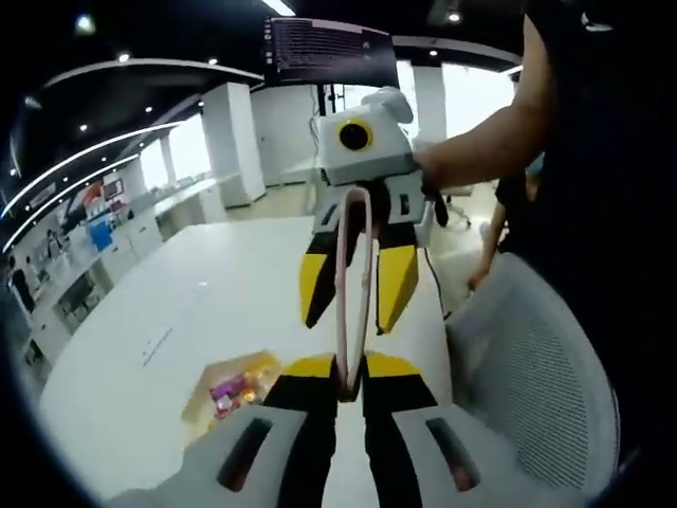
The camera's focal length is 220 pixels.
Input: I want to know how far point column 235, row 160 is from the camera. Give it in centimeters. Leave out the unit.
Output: 362.2
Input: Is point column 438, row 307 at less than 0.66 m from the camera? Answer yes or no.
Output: Yes.
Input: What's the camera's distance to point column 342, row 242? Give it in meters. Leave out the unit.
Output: 0.138
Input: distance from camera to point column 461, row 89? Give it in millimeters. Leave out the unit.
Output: 3260
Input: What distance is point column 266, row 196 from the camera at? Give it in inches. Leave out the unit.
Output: 175.4
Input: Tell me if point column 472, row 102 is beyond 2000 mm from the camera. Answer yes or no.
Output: Yes.
